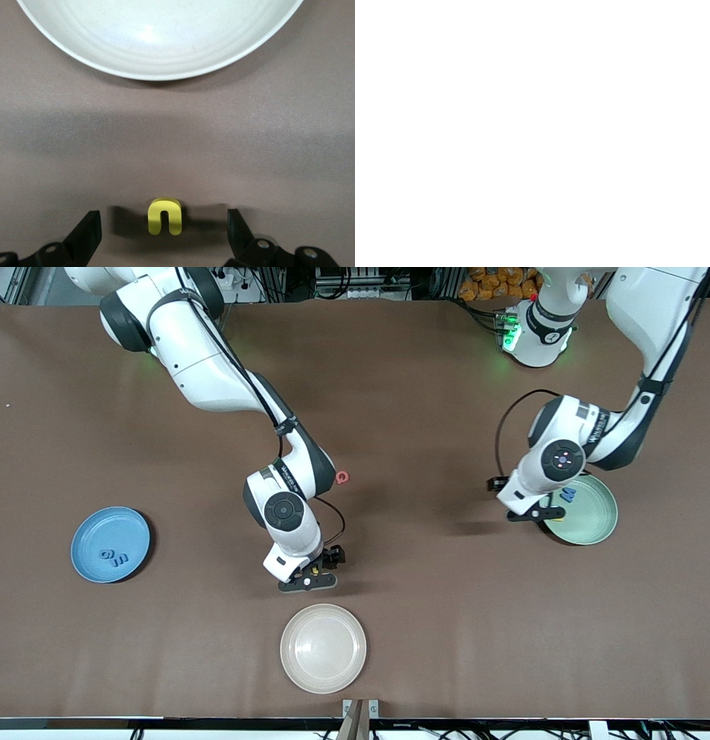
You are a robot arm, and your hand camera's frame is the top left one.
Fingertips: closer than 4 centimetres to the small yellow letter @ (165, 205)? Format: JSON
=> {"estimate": true}
